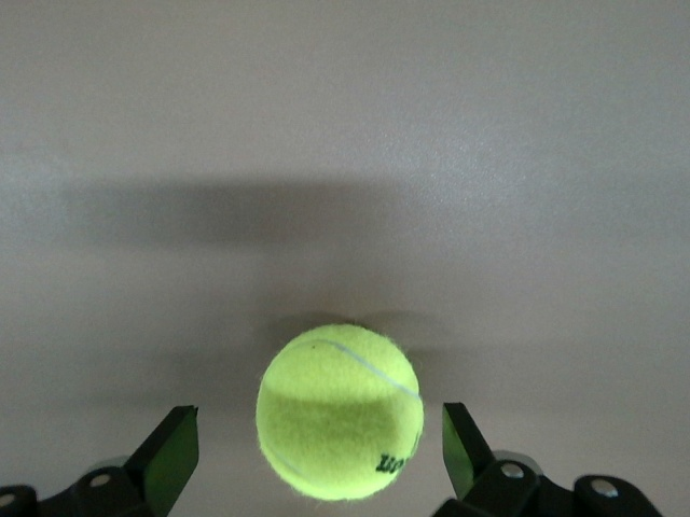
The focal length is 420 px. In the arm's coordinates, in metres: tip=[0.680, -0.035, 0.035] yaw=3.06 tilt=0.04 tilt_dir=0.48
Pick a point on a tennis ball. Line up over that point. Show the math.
Tennis ball: at (341, 411)
Where the gripper would land: (320, 411)
Offset right in the image ≈ 0.008 m
Offset up in the image ≈ 0.007 m
Image right, in the arm's axes = (cos(yaw), sin(yaw)) = (cos(3.06), sin(3.06)) = (-0.997, 0.082)
Image up, in the arm's axes = (-sin(yaw), cos(yaw)) = (-0.082, -0.997)
Move = offset right · image right + offset up · image up = 0.008 · (-0.997, 0.082) + 0.007 · (-0.082, -0.997) = (-0.009, -0.006) m
New position = tip + move = (0.680, -0.035) + (-0.009, -0.006) = (0.671, -0.041) m
Distance to move = √((-0.009)² + (-0.006)²) = 0.011 m
Lined up to begin with (within 0.02 m)? 0.011 < 0.02, so yes
